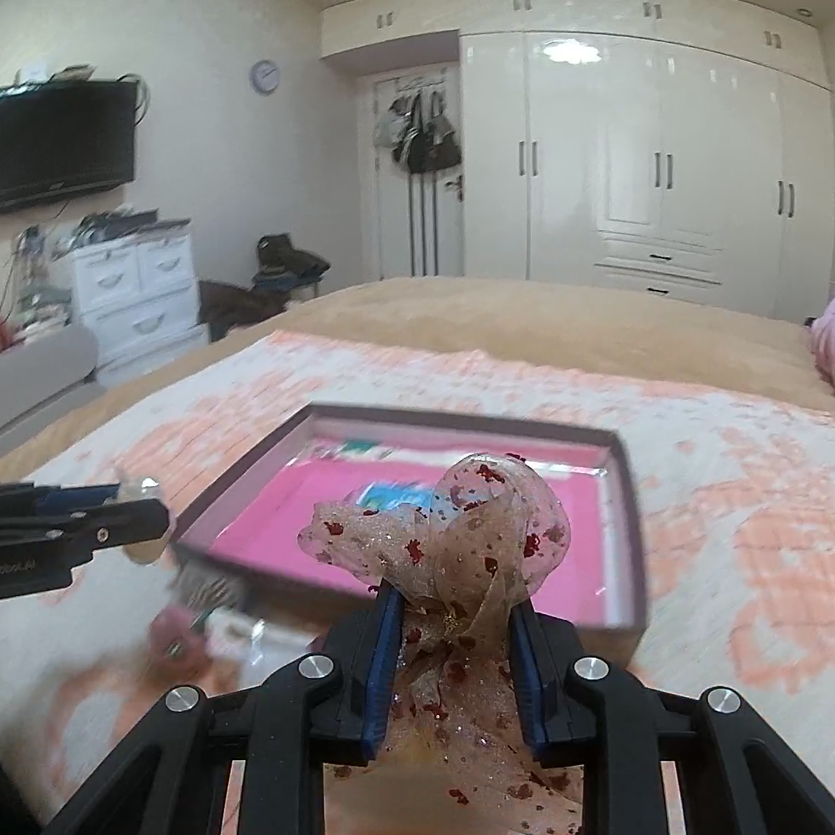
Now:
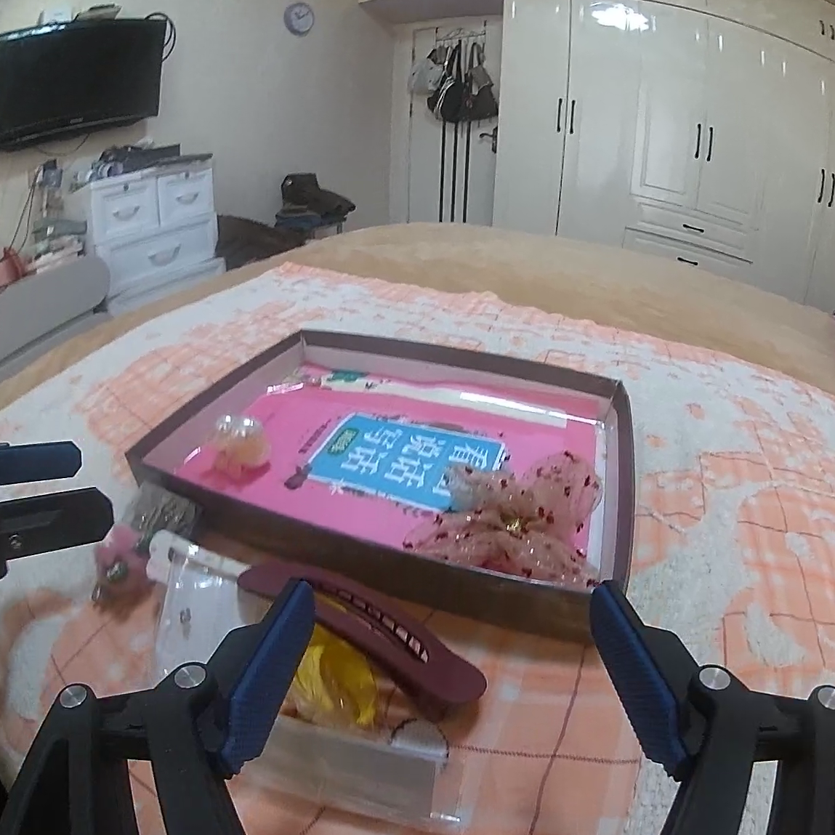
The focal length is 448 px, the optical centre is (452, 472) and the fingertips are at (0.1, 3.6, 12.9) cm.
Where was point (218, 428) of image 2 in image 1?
[245, 504]
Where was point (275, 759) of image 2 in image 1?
[364, 804]
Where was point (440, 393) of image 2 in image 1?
[450, 457]
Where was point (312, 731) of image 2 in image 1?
[399, 771]
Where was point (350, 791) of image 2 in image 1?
[435, 821]
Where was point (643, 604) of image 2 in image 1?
[660, 630]
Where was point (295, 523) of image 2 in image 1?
[340, 594]
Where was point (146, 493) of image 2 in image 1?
[190, 574]
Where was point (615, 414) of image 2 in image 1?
[614, 462]
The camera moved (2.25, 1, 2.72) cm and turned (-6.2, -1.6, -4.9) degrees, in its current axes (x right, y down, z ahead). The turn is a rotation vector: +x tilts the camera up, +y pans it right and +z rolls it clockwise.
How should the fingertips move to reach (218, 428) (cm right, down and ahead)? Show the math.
Match in image 1: (245, 504)
Lens distortion: too large to triangulate
Depth by eye ≈ 27.6 cm
Right of the camera ≈ -16.1 cm
Down from the camera ≈ -3.0 cm
Offset = (right, down, depth) - fingertips = (-16.1, -3.0, 27.6) - (0.1, 3.6, 12.9) = (-16.2, -6.6, 14.7) cm
Between the fingers? no
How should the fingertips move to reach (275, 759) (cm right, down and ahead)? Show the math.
Match in image 1: (364, 804)
Lens distortion: too large to triangulate
Depth by eye ≈ 12.4 cm
Right of the camera ≈ -6.2 cm
Down from the camera ≈ 10.1 cm
Offset = (right, down, depth) - fingertips = (-6.2, 10.1, 12.4) - (0.1, 3.6, 12.9) = (-6.3, 6.5, -0.5) cm
Between the fingers? no
